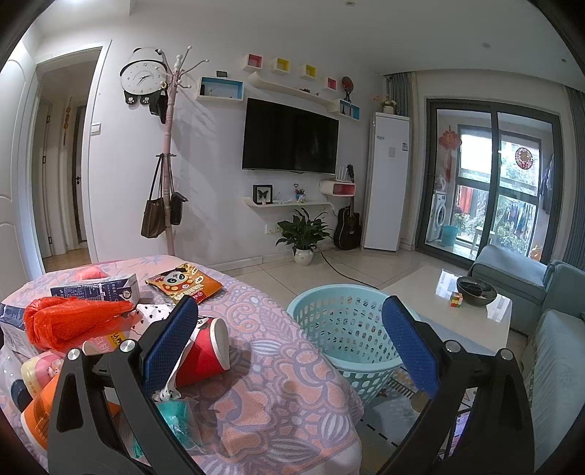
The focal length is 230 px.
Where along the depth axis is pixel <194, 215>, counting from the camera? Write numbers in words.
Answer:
One hundred sixty-eight centimetres.
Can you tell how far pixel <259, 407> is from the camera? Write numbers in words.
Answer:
Fourteen centimetres.
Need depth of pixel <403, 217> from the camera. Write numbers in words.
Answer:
Two hundred sixty-one centimetres.
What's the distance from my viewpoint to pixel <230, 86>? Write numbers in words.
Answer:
One hundred forty-nine centimetres.
